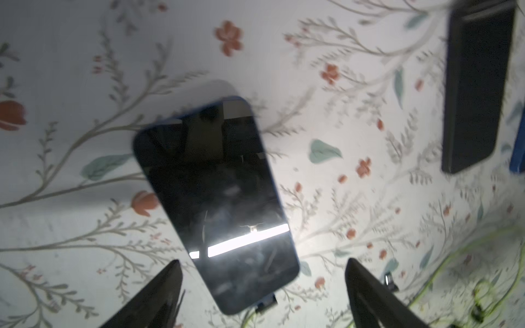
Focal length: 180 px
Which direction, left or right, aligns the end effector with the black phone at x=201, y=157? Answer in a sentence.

Measured against the claw, the black phone at x=201, y=157 lies left.

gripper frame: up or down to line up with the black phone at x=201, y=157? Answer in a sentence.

To aim directly at the black phone at x=201, y=157, the end effector must shift, in its own frame, up.

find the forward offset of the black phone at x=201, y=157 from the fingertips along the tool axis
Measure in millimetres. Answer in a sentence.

Only counting the approach direction, the black phone at x=201, y=157 is forward of the fingertip plane by 47 mm.

